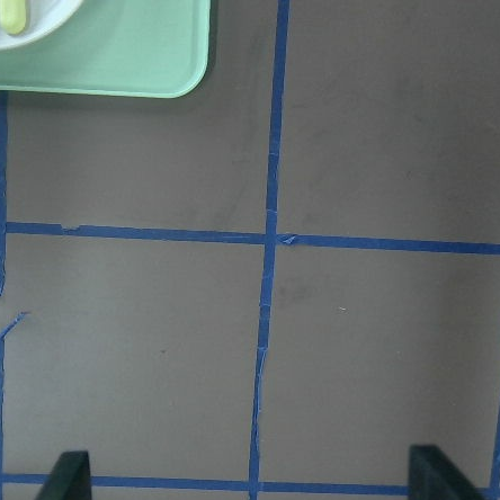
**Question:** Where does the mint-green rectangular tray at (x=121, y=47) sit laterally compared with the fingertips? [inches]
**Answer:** 3.5 inches left.

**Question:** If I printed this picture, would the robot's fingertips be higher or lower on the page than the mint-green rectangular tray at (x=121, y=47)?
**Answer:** Lower.

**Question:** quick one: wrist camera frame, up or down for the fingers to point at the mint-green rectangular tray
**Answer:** Up.

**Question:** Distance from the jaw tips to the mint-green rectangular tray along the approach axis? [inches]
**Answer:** 12.4 inches.

